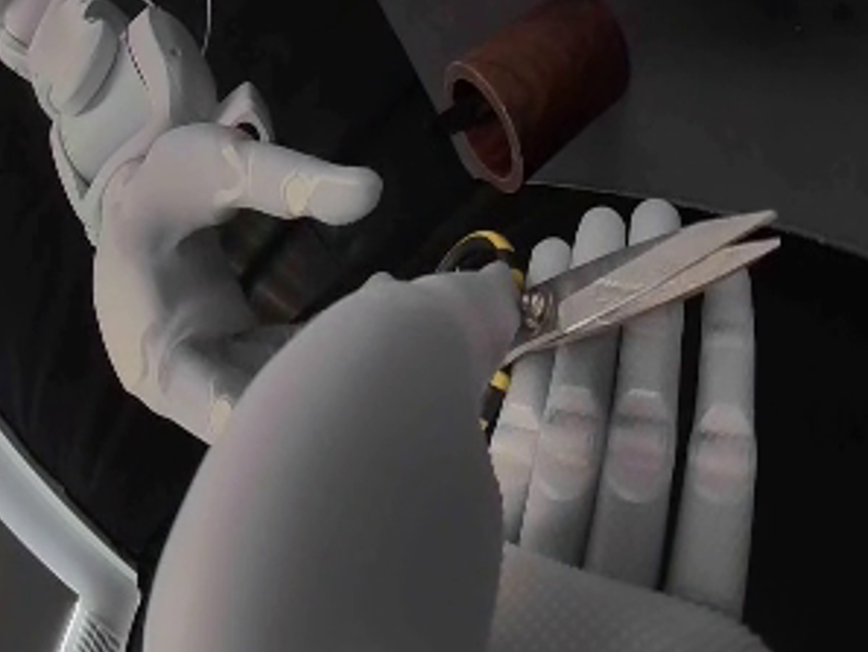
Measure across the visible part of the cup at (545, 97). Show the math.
Real size ≈ 7.0 cm
Endpoints: (493, 36), (577, 134)
Size in the image = √((577 − 493)² + (134 − 36)²) = 129 px
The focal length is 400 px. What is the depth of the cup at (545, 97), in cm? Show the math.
Depth = focal length × real size ÷ size in the image = 400 × 7.0 ÷ 129 = 21.7 cm
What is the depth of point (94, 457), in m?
0.929
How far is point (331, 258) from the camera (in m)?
1.057
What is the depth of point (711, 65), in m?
0.159
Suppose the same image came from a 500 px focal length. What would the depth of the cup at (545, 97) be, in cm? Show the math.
Depth = focal length × real size ÷ size in the image = 500 × 7.0 ÷ 129 = 27.1 cm
